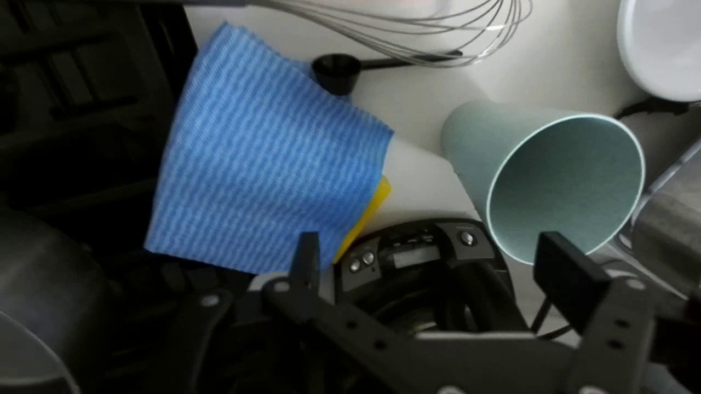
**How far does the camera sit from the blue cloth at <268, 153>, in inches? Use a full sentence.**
The blue cloth at <268, 153> sits 11.2 in from the camera.

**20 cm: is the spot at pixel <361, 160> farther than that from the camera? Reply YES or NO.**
YES.

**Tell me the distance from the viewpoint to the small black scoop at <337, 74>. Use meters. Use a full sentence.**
The small black scoop at <337, 74> lies at roughly 0.279 m from the camera.

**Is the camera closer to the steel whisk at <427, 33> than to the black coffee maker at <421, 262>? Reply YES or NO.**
YES.

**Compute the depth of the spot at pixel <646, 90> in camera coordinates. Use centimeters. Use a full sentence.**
The distance from the camera to the spot at pixel <646, 90> is 30.2 cm.

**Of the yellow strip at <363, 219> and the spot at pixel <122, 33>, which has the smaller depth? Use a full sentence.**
Checking the yellow strip at <363, 219> against the spot at pixel <122, 33>, the one with less depth is the spot at pixel <122, 33>.

